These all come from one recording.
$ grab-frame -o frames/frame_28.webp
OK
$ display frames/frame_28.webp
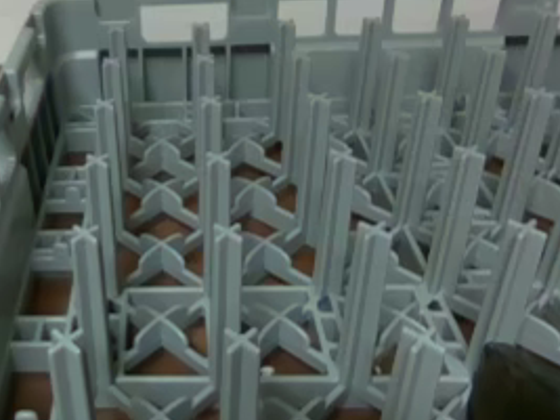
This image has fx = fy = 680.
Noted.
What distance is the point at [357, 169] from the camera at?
roughly 44.2 centimeters

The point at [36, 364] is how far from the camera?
roughly 29.4 centimeters

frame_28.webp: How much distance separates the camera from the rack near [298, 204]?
roughly 39.7 centimeters

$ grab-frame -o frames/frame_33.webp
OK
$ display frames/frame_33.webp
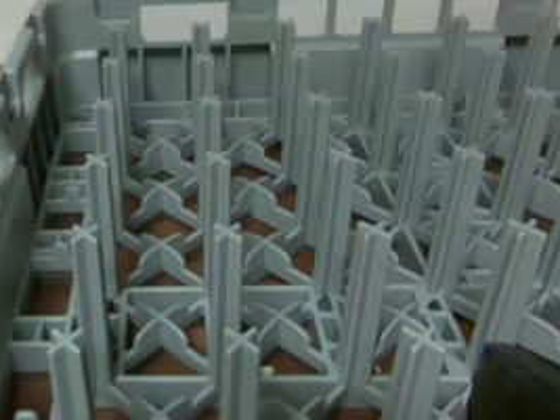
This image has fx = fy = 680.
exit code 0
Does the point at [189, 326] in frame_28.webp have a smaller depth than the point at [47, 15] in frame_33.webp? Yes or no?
yes

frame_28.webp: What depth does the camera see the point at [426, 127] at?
roughly 36.6 centimeters

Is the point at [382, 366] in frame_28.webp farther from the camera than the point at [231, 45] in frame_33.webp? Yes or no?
no

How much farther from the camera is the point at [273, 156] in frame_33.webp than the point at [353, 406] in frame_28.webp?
16.4 centimeters

